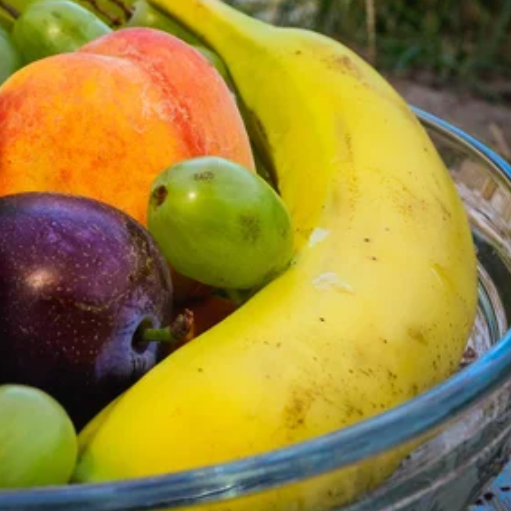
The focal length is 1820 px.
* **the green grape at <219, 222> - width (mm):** 28
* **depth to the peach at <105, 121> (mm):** 453
